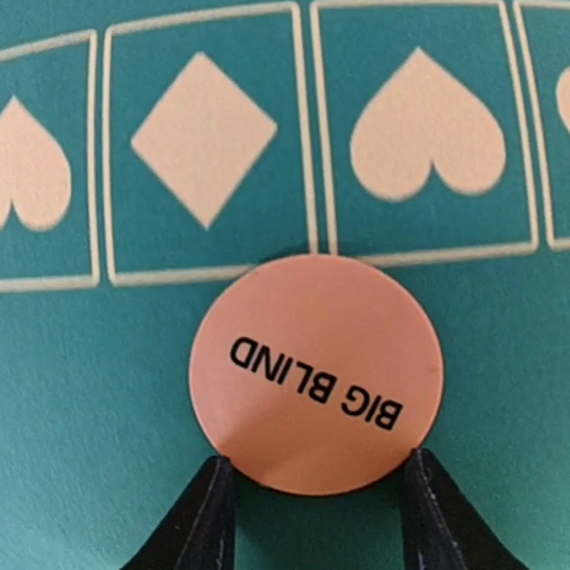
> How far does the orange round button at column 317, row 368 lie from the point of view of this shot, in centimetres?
9.1 cm
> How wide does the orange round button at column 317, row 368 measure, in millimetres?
48 mm
